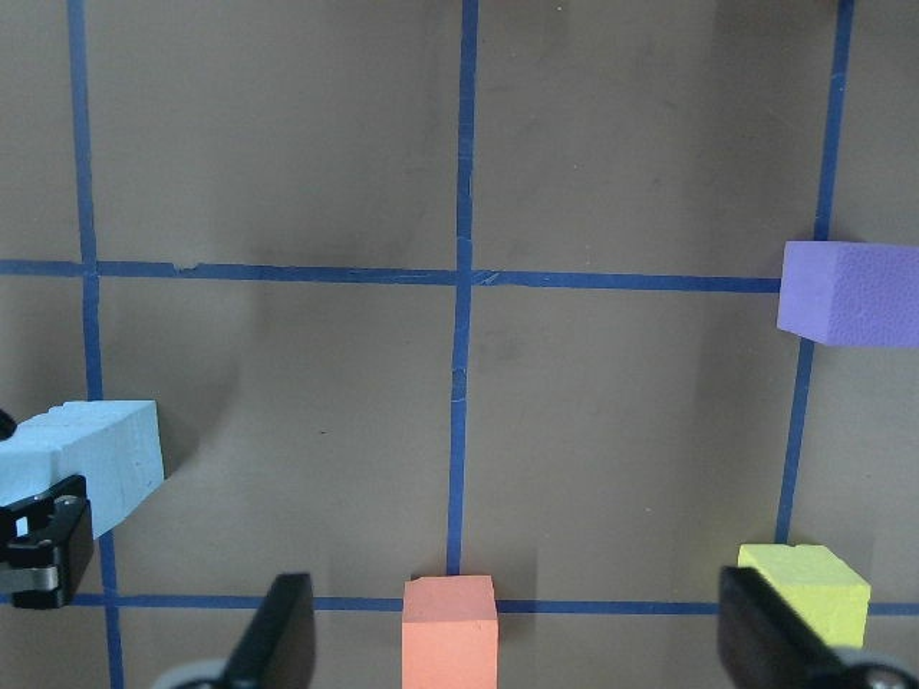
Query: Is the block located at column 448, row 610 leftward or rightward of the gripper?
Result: left
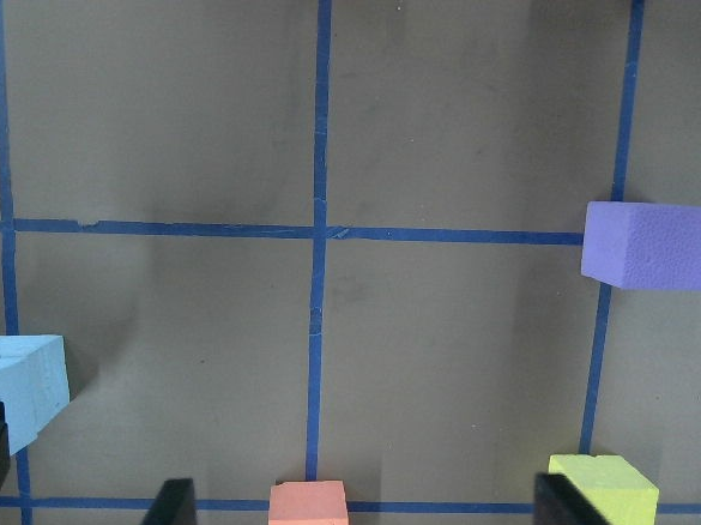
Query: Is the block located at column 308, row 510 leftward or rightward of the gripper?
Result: left
